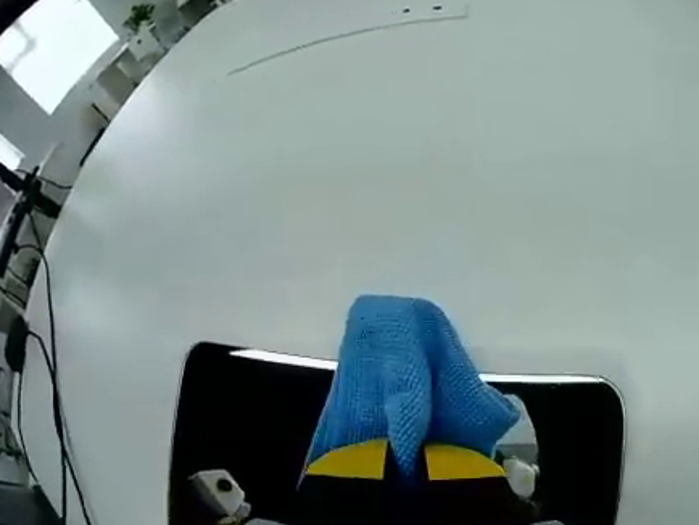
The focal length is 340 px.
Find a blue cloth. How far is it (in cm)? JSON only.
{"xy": [408, 388], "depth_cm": 10.5}
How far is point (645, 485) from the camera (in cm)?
9.4
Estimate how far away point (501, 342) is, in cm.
13.7
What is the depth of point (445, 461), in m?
0.090
